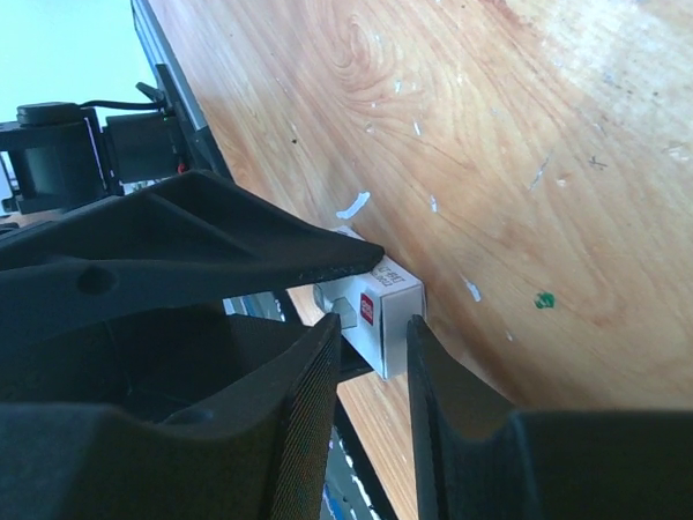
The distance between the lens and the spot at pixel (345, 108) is 17.2 centimetres.
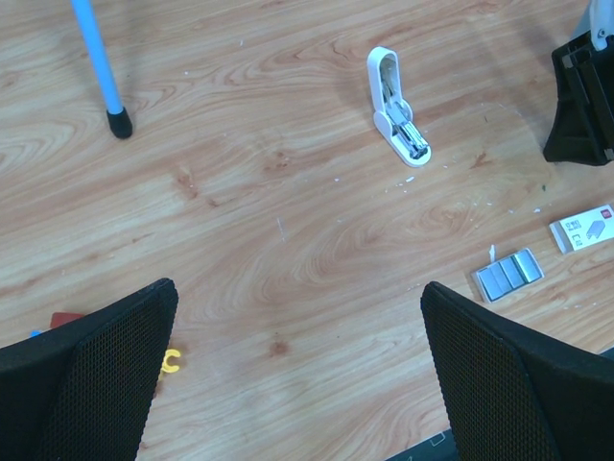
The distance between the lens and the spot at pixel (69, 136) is 38.4 centimetres.
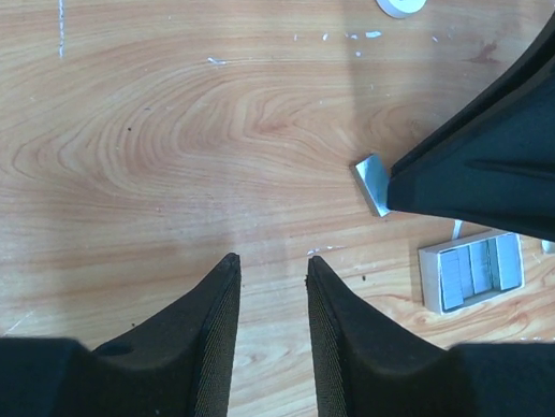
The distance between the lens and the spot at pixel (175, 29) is 17.3 centimetres.
